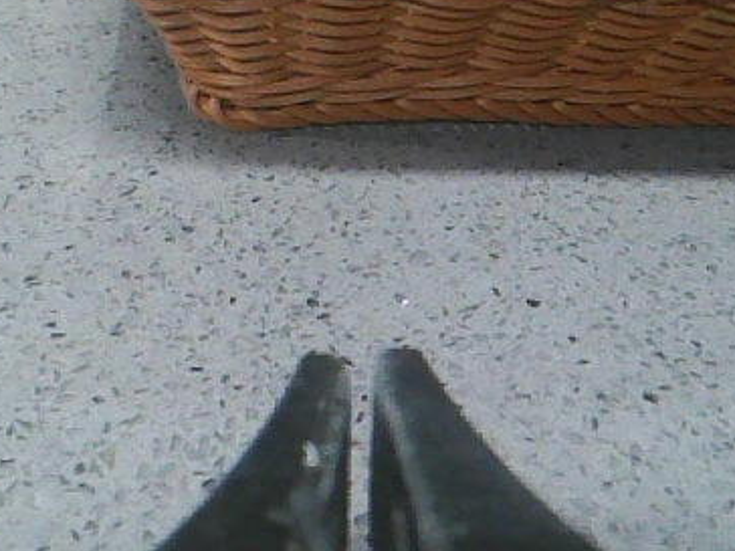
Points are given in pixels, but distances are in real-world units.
Query: What distance separates point <192, 35> from point <265, 325>?
Result: 69mm.
Query: Find how much deeper point <47, 473> is than point <332, 432> in this image.
Result: 67mm.
Query: Point <144, 529> is how far from the camera?
Result: 154mm.
Query: What's the depth of point <192, 35> in this frame?
Result: 214mm.
Query: Estimate the distance from the camera to point <241, 283>.
Result: 197mm.
Query: What distance separates point <715, 303> from the camera?
Result: 207mm.
Query: Let me know the depth of point <265, 325>.
Result: 189mm.
